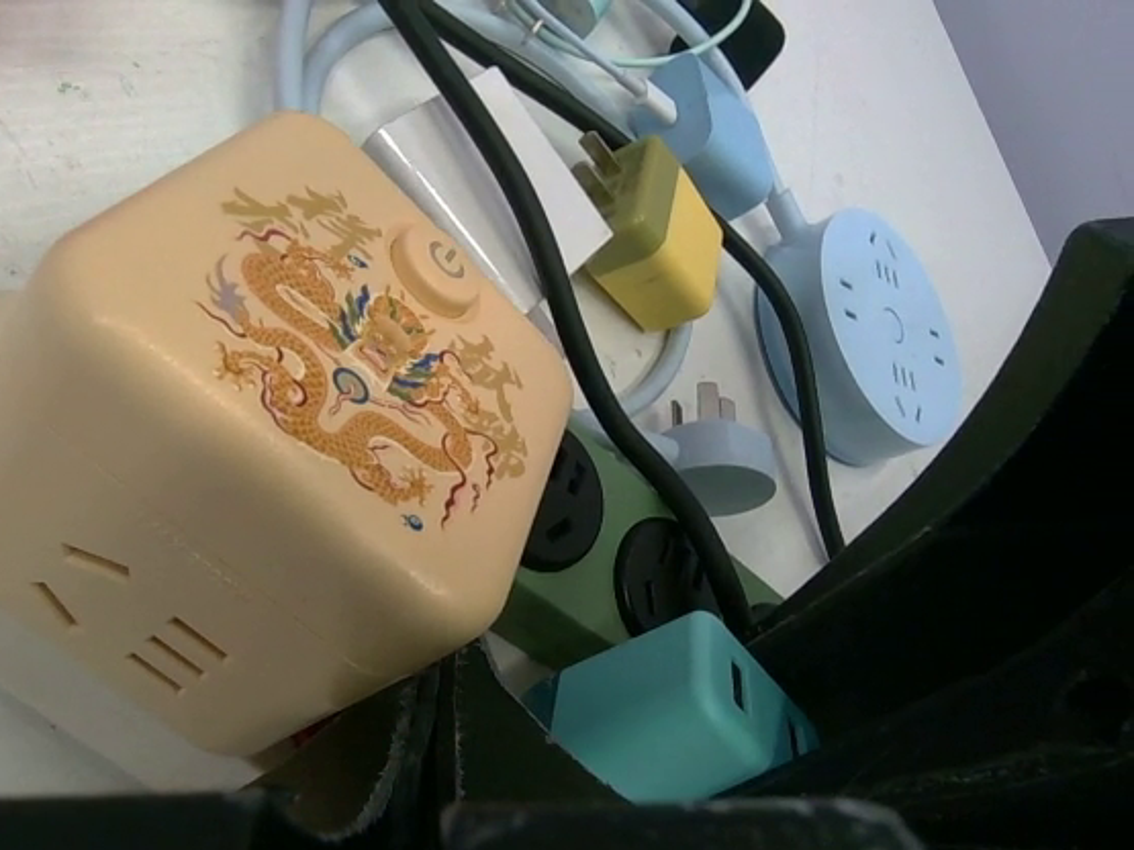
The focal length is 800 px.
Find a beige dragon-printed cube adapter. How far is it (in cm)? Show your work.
Pixel: (266, 432)
Opposite edges: (57, 244), (344, 707)
Apparent size = √((344 − 57)² + (707 − 244)²) = 545 px
True size ≈ 5.8 cm
Distance = focal length × true size ÷ apparent size = 800 × 5.8 ÷ 545 = 8.5 cm
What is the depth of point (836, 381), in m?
0.29
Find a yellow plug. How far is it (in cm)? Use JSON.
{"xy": [654, 235], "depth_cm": 22.6}
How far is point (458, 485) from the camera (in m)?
0.09
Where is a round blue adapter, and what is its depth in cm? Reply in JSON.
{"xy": [869, 338], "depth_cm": 29.9}
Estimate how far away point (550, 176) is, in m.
0.21
